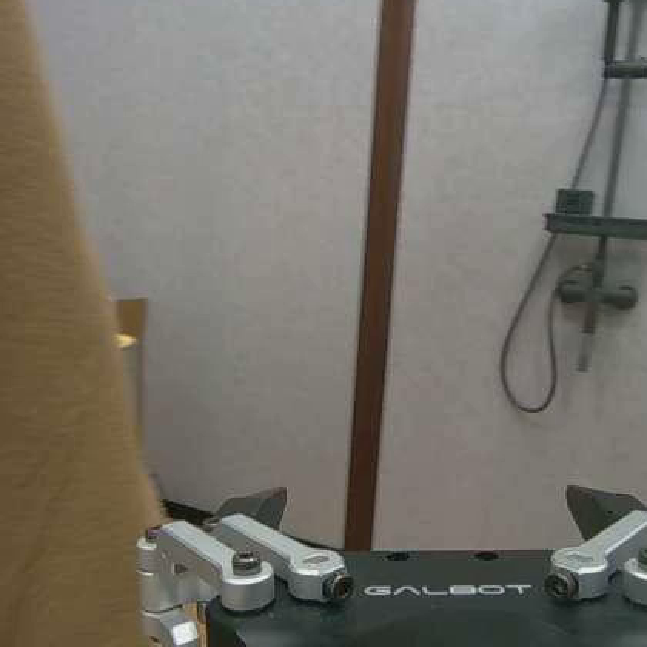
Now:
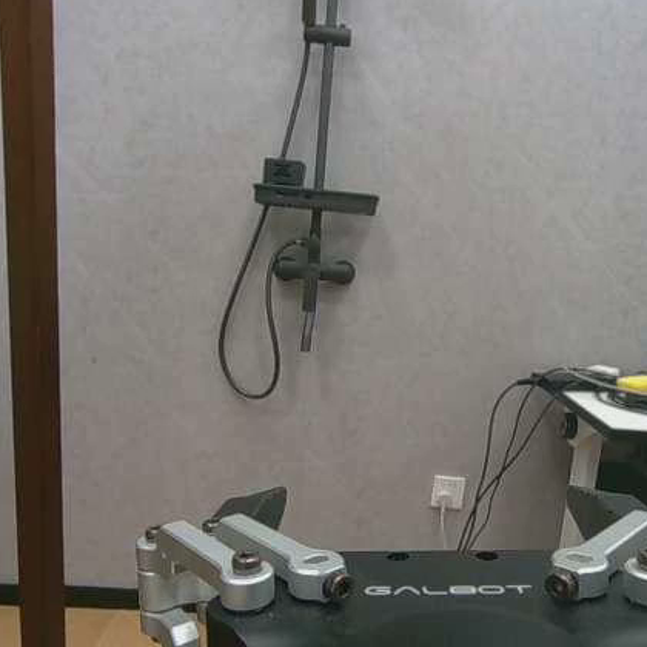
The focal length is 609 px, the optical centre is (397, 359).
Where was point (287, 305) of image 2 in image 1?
[568, 326]
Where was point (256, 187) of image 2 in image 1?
[547, 216]
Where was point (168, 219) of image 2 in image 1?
[466, 245]
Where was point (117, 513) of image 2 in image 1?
[400, 502]
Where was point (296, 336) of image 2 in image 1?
[574, 356]
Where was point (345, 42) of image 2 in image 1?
[643, 73]
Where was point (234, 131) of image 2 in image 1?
[531, 165]
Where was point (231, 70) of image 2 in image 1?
[532, 109]
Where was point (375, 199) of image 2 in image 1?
out of view
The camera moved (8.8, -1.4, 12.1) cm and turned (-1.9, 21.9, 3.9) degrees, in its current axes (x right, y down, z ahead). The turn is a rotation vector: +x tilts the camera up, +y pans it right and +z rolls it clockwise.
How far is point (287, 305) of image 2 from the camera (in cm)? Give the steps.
Same point in image 1: (568, 326)
Lens distortion: small
Without the rotation = (568, 326) rotated by (1.9, -21.9, -3.9) degrees = (328, 303)
Disparity in x = 328 - 287 = 41 px
Pixels from centre = 328 - 397 = -69 px
Depth = (focal length * move right - pixels from centre * move ahead) / disparity = (609 * 8.8 - (-69) * 12.1) / 41 = (5359.2 - (-834.9)) / 41 = 6194.1 / 41 = 151.1 cm
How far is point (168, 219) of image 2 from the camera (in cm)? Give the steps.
Same point in image 1: (466, 245)
Lens distortion: small
Without the rotation = (466, 245) rotated by (1.9, -21.9, -3.9) degrees = (219, 223)
Disparity in x = 219 - 168 = 51 px
Pixels from centre = 219 - 397 = -178 px
Depth = (focal length * move right - pixels from centre * move ahead) / disparity = (609 * 8.8 - (-178) * 12.1) / 51 = (5359.2 - (-2153.8)) / 51 = 7513 / 51 = 147.3 cm
